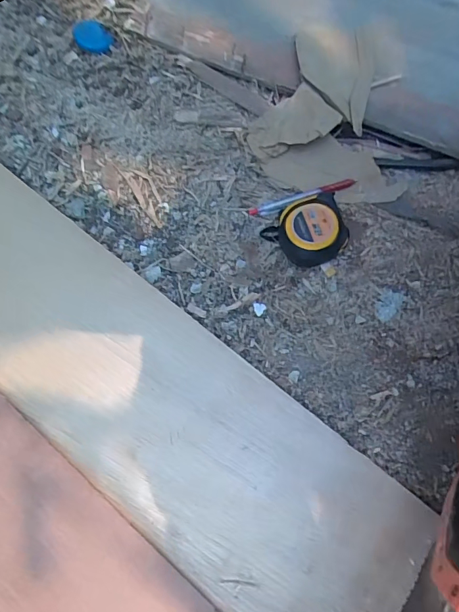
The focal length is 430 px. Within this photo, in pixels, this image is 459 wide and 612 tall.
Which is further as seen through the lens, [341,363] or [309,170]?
[309,170]

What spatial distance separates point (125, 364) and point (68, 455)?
10.5cm

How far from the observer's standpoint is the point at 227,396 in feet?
1.540

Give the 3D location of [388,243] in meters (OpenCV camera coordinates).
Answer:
(0.192, -0.076, 0.525)

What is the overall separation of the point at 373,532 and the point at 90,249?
1.421 feet

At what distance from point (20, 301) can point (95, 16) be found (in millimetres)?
450

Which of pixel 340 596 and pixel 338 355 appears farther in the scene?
pixel 338 355

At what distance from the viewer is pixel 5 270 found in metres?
0.497

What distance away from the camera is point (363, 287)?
518 millimetres

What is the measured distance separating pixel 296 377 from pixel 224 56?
45.1cm

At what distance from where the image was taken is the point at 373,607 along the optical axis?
41.1 centimetres

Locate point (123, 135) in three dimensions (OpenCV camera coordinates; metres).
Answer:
(-0.145, -0.232, 0.591)

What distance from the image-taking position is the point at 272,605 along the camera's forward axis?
15.98 inches

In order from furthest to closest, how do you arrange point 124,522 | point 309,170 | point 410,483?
point 309,170 → point 410,483 → point 124,522

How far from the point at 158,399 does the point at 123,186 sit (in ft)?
0.913

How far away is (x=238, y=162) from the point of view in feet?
1.862

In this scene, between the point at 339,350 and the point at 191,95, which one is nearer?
the point at 339,350

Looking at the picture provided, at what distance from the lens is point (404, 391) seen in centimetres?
49.2

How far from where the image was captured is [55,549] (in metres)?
0.371

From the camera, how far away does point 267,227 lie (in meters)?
0.545

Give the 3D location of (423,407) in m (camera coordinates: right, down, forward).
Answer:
(0.219, 0.114, 0.489)

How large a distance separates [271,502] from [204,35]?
0.614 m

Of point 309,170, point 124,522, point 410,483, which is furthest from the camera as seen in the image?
point 309,170
